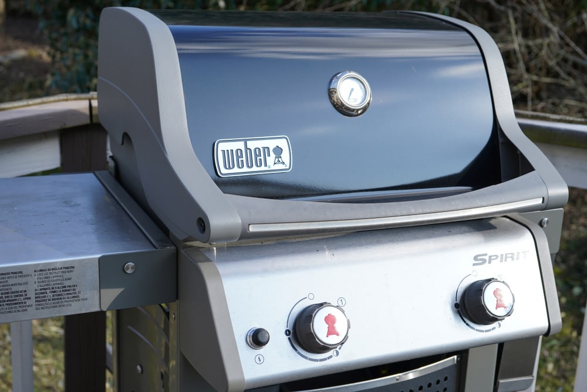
How long is the weber logo badge seen at (252, 156) at its longest point?
0.12 m.
will need to grip the black control knob seen at (487, 301), how wide is it
0.07 m.
How wide must the gripper open to fit around the round thermometer dial seen at (349, 93)?
0.07 m.
